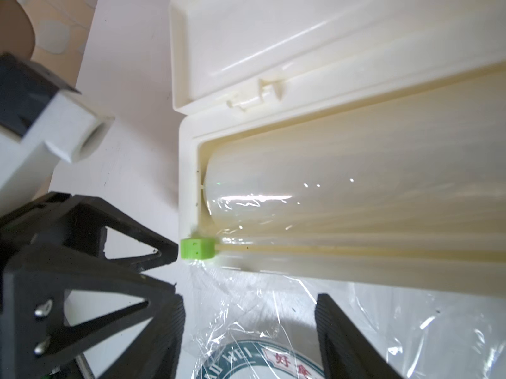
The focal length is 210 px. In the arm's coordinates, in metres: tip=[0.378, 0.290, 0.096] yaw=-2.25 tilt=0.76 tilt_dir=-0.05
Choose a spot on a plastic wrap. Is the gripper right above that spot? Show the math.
Plastic wrap: pixel (441, 334)
Going straight down, the gripper lands at: (299, 268)
Error right in the picture: about 0.083 m
Error up in the picture: about -0.027 m
Picture right, in the arm's axes = (cos(yaw), sin(yaw)) = (cos(-2.25), sin(-2.25)) = (-0.628, -0.778)
Picture up, in the arm's axes = (-sin(yaw), cos(yaw)) = (0.778, -0.628)
Move = error right * picture right + error up * picture up = 0.083 * (-0.628, -0.778) + (-0.027) * (0.778, -0.628) = (-0.073, -0.048) m
Target = tip + move = (0.378, 0.290) + (-0.073, -0.048) = (0.305, 0.242) m
Length of the move = sqrt((-0.073)^2 + (-0.048)^2) = 0.087 m
Lined up (within 0.02 m)? 0.087 >= 0.02, so no
